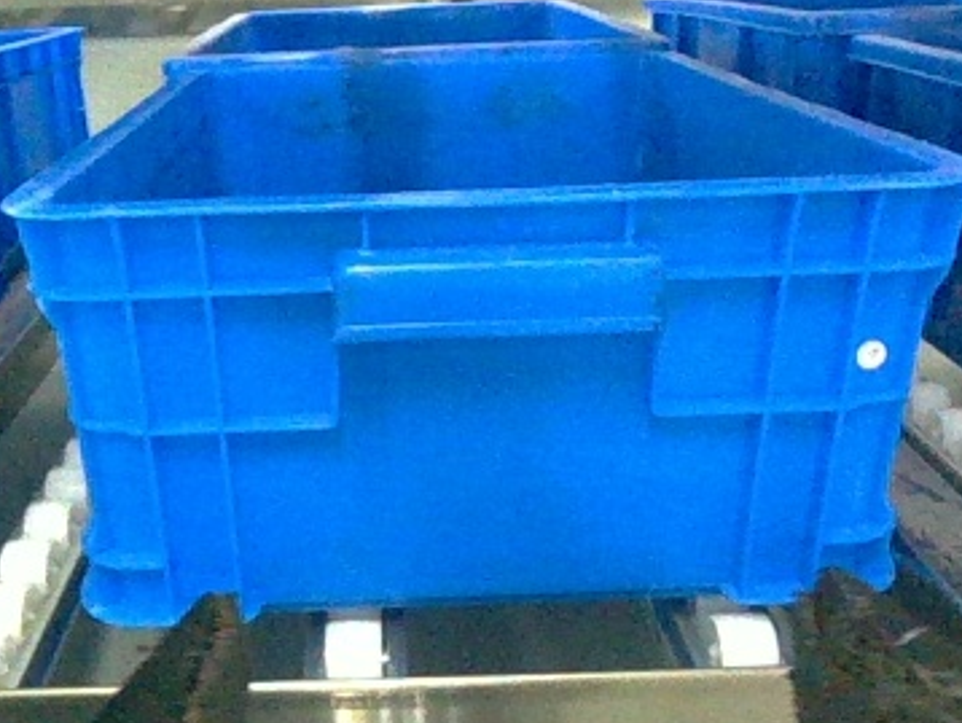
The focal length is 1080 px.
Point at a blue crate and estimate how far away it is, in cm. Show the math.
Location: (366, 302)
Endpoints: (62, 343), (921, 313)
Size in the image = sqrt((921 - 62)^2 + (343 - 313)^2) = 860 px
True size ≈ 29.2 cm
Depth = focal length * true size / size in the image = 1080 * 29.2 / 860 = 36.7 cm
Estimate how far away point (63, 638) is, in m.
0.470
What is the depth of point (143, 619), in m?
0.409
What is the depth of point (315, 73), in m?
0.728
